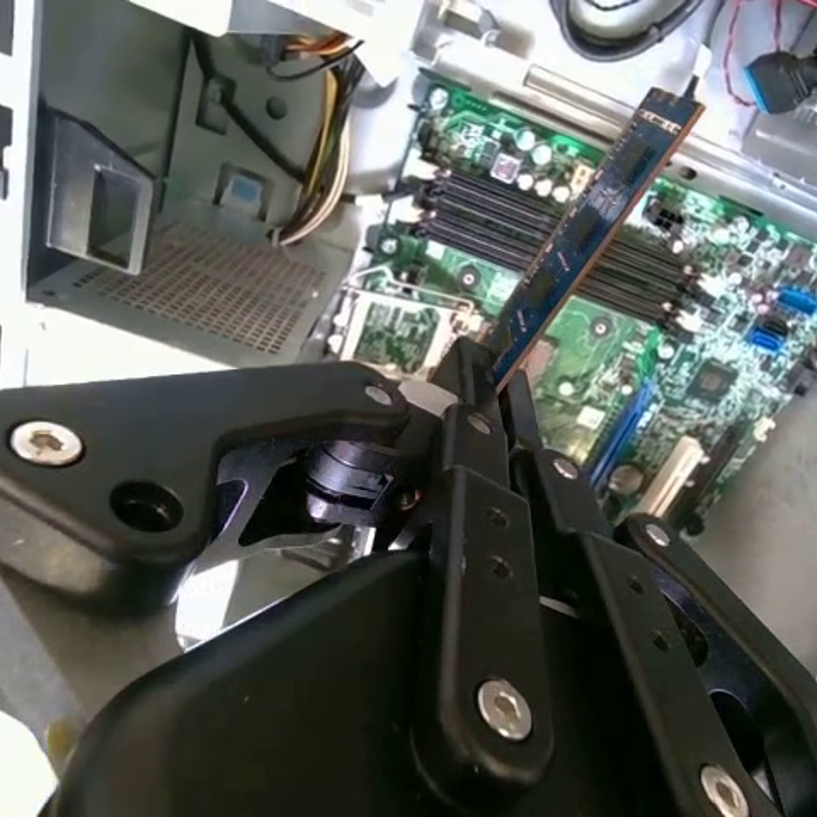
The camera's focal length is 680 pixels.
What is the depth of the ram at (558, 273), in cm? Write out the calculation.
Physical span ≈ 6.8 cm
Edge pixels: (492, 370), (679, 96)
Apparent span = √((679 − 492)² + (370 − 96)²) = 332 px
Depth = focal length × physical span ÷ apparent span = 680 × 6.8 ÷ 332 = 13.9 cm
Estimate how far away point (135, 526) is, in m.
0.07
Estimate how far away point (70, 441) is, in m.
0.07
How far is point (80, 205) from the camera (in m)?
0.19
